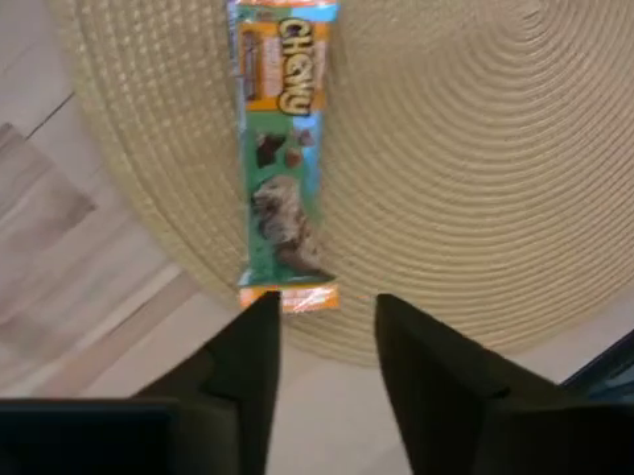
* **the spot at (340, 309) or the spot at (608, 253) in front:** the spot at (340, 309)
* **the spot at (251, 345) or the spot at (97, 199) in front:** the spot at (251, 345)
* **the spot at (365, 67) or the spot at (211, 21) in front:** the spot at (211, 21)
* **the spot at (32, 85) observed depth:** 148 mm
* **the spot at (365, 67) → the spot at (211, 21) length:** 65 mm
* **the spot at (32, 85) distance from the spot at (608, 253):** 314 mm
